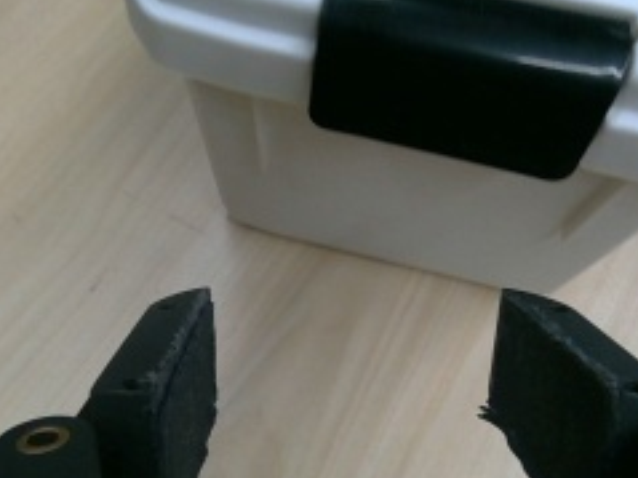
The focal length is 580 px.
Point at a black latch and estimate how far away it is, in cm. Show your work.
Location: (463, 73)
Edge pixels: (320, 48), (611, 104)
Span in pixels = √((611 − 320)² + (104 − 48)²) = 296 px
Physical span ≈ 6.6 cm
Distance from the camera = focal length × physical span / span in pixels = 580 × 6.6 / 296 = 12.9 cm
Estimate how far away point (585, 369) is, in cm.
7.7
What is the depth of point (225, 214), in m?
0.27
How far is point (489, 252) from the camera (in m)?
0.22
